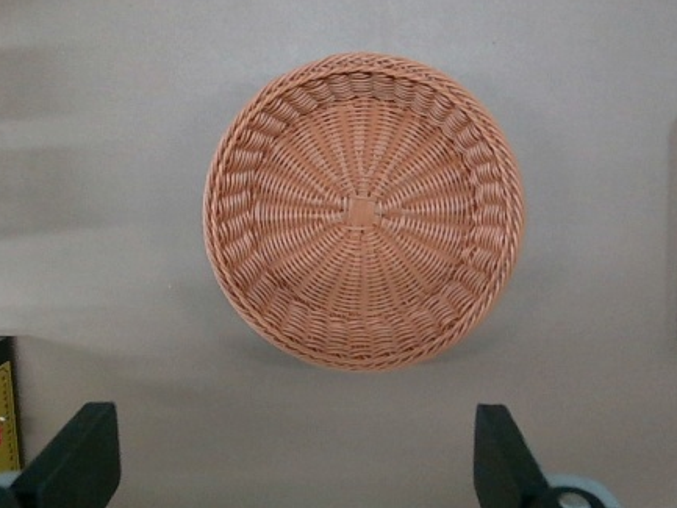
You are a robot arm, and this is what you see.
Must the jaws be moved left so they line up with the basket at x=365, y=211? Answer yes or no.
no
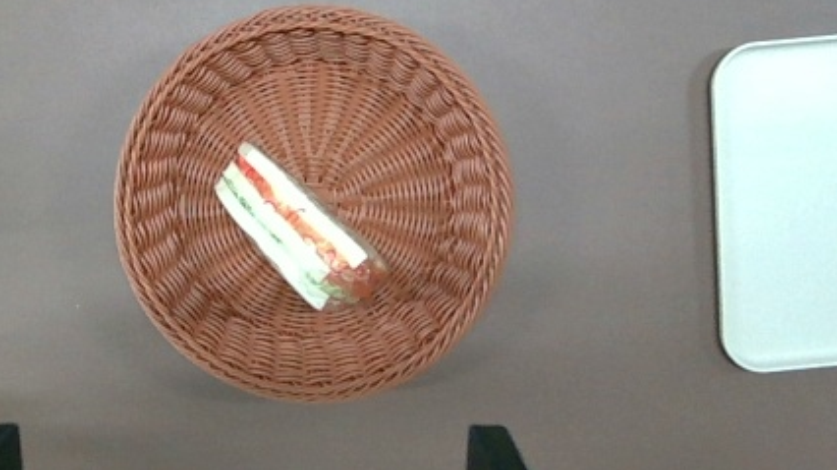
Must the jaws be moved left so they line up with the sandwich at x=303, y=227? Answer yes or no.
no
